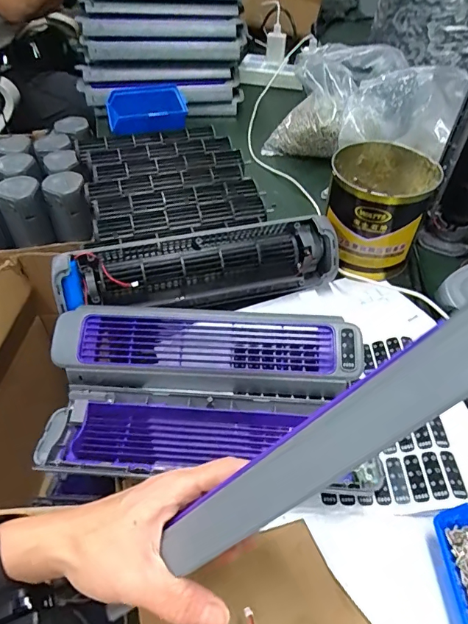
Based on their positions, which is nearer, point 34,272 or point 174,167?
point 174,167

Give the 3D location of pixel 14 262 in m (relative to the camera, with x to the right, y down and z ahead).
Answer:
(-0.407, -0.092, 0.806)

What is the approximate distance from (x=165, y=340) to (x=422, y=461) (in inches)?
9.95

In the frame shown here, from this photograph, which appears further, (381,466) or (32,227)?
(32,227)

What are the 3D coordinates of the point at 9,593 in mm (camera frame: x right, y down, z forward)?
(-136, 171, 265)

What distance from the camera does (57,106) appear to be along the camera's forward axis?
3.214 ft

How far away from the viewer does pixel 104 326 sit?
1.400ft

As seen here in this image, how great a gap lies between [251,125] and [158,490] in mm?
701

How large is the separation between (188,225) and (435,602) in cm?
44.4

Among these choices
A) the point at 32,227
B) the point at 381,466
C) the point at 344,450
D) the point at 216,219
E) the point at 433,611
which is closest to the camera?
the point at 344,450

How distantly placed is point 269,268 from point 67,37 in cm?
91.5

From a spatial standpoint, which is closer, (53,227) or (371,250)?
(371,250)

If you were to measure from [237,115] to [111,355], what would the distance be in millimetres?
575

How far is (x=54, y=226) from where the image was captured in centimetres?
81.0

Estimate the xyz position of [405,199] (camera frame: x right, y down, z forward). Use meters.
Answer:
(0.181, -0.119, 0.458)

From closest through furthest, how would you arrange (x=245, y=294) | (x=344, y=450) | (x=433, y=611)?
(x=344, y=450)
(x=433, y=611)
(x=245, y=294)

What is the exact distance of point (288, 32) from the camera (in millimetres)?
891

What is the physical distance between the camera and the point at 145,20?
0.659m

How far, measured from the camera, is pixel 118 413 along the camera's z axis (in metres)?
0.394

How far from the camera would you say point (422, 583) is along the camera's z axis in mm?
327

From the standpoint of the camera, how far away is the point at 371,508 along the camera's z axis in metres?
0.353

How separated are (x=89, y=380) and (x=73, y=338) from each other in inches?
1.68

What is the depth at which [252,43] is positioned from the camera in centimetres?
93.2
